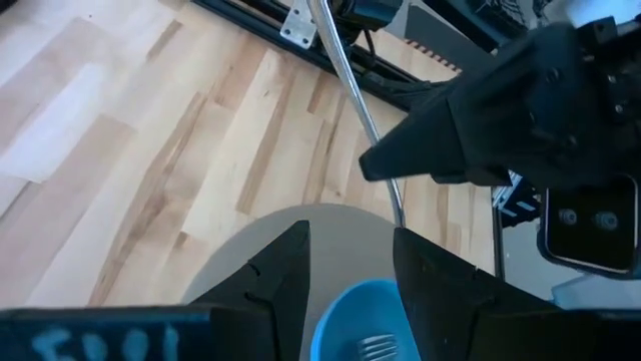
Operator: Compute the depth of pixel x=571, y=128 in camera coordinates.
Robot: 0.115 metres
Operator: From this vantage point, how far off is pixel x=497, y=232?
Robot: 0.545 metres
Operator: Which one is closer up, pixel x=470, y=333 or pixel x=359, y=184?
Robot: pixel x=470, y=333
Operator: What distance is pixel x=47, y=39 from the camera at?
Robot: 0.368 metres
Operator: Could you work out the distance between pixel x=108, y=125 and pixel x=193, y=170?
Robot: 0.103 metres
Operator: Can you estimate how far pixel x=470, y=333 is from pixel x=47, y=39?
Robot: 0.499 metres
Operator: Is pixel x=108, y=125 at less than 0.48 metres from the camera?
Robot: yes
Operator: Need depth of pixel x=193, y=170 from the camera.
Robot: 0.377 metres
